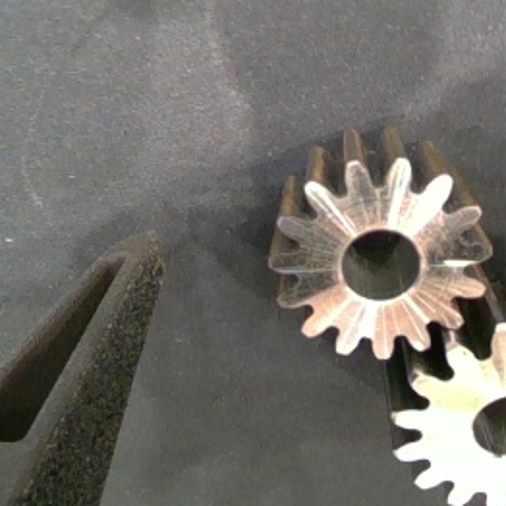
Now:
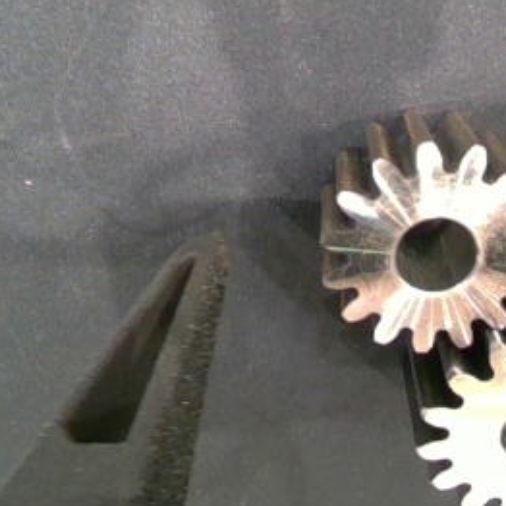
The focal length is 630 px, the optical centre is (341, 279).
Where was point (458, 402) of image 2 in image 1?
[424, 403]
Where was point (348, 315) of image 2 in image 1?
[307, 331]
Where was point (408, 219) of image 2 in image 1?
[348, 234]
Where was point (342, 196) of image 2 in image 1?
[281, 220]
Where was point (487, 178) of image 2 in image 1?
[415, 187]
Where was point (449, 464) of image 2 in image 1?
[427, 464]
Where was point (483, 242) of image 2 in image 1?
[423, 248]
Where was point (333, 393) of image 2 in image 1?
[321, 406]
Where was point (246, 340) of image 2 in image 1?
[230, 365]
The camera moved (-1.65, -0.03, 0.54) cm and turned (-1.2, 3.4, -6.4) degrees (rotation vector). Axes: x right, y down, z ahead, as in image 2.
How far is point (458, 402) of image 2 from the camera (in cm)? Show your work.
Match in image 1: (424, 403)
Lens distortion: small
Without the rotation = (424, 403) rotated by (1.2, -3.4, 6.4) degrees = (373, 395)
Shift in x = 373 - 458 = -85 px
Pixels from centre = 373 - 341 = 32 px
Depth = (focal length * move right - pixels from centre * move ahead) / shift = (630 * (-1.65) - 32 * 0.54) / (-85) = (-1039.5 - 17.28) / (-85) = -1056.78 / (-85) = 12.4 cm
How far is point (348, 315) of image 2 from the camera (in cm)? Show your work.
Match in image 1: (307, 331)
Lens distortion: small
Without the rotation = (307, 331) rotated by (1.2, -3.4, 6.4) degrees = (265, 312)
Shift in x = 265 - 348 = -83 px
Pixels from centre = 265 - 341 = -76 px
Depth = (focal length * move right - pixels from centre * move ahead) / shift = (630 * (-1.65) - (-76) * 0.54) / (-83) = (-1039.5 - (-41.04)) / (-83) = -998.46 / (-83) = 12.0 cm
